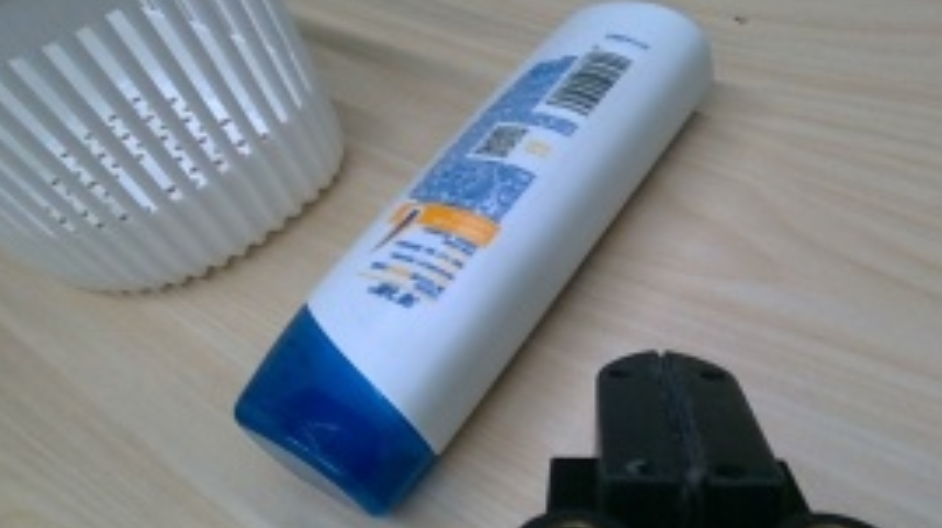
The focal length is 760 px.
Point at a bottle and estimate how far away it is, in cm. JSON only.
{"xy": [421, 312], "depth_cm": 17.6}
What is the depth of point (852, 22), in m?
0.26
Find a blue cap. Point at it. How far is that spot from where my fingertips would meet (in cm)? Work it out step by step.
Where the fingertips would meet: at (643, 400), depth ~ 11.2 cm
Blue cap: at (313, 414), depth ~ 16.7 cm
Forward = object depth - fingertip depth = 16.7 - 11.2 = 5.5 cm
Right of the fingertips ~ -6.8 cm
Down from the fingertips ~ 0.6 cm
Distance = sqrt(forward**2 + right**2 + down**2) = sqrt(5.5**2 + (-6.8)**2 + 0.6**2) = 8.8 cm
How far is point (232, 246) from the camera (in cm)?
24.0
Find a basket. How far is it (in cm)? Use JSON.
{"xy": [82, 85], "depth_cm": 18.8}
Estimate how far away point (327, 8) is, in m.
0.34
